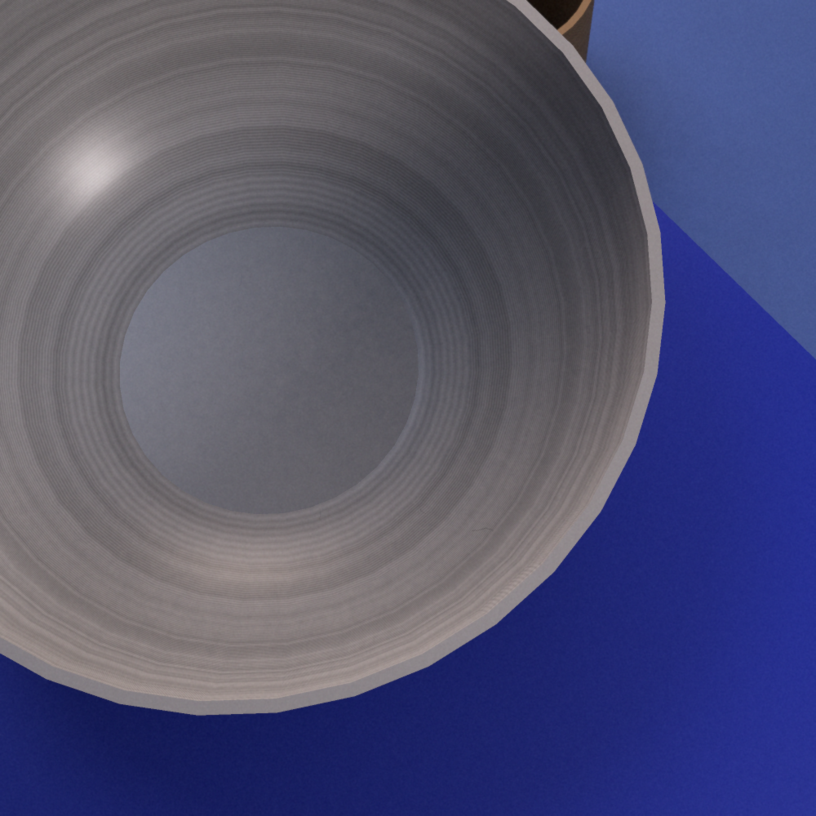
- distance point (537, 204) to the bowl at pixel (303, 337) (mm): 72
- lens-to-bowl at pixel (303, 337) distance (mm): 465
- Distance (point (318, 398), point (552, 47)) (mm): 111
